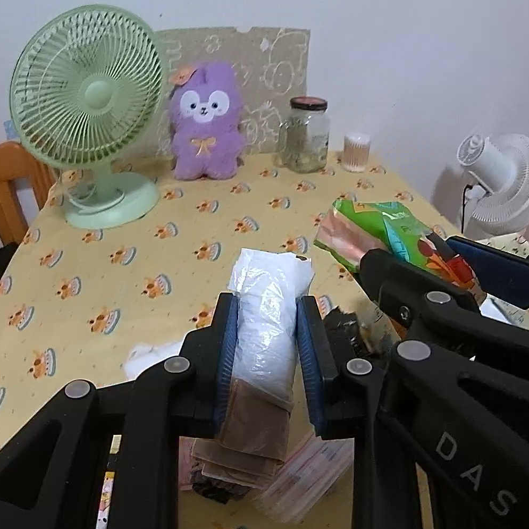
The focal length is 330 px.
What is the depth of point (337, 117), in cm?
71.7
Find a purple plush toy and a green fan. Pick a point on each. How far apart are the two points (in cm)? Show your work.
Purple plush toy: at (205, 107), depth: about 56.5 cm
Green fan: at (87, 81), depth: about 32.1 cm
Gap in the image plane: about 10.9 cm
Depth gap = 56.5 - 32.1 = 24.4 cm
Distance = sqrt(gap in the image plane^2 + depth gap^2) = sqrt(10.9^2 + 24.4^2) = 26.7 cm
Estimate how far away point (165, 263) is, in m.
0.405
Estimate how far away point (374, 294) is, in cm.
11.5
